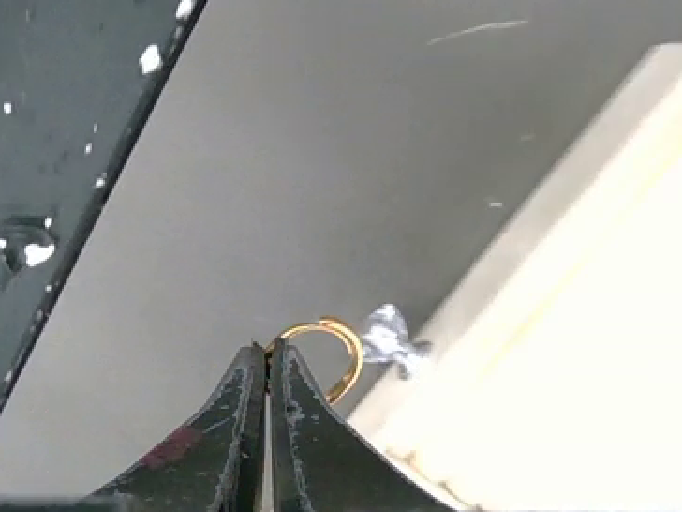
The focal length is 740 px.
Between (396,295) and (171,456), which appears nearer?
(171,456)

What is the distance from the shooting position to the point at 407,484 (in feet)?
0.28

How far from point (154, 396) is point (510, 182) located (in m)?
0.13

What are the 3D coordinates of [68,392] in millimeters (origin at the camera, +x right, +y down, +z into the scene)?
(-88, 44, 231)

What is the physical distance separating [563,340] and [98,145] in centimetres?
14.8

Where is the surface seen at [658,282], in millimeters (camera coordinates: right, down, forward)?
(92, 8, 220)

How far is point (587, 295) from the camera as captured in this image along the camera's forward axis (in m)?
0.22

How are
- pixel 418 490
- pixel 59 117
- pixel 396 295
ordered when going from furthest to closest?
pixel 396 295 > pixel 59 117 > pixel 418 490

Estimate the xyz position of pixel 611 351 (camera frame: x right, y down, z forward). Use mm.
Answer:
(81, 29, 226)

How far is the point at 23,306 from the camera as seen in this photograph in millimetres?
220

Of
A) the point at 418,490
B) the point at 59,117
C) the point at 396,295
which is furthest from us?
the point at 396,295

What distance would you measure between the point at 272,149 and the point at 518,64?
0.244ft

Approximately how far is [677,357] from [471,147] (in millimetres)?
90

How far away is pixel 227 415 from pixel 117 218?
0.419ft

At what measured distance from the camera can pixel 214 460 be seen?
88 millimetres

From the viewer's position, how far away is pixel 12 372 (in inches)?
8.88

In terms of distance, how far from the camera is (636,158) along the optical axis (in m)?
0.21

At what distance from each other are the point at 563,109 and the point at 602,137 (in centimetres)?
1.4

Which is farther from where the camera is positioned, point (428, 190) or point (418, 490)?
point (428, 190)

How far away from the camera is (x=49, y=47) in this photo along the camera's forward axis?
0.20m

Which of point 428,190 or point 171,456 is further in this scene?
point 428,190

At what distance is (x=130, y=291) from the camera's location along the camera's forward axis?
22.3cm

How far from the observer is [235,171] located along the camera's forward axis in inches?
8.50
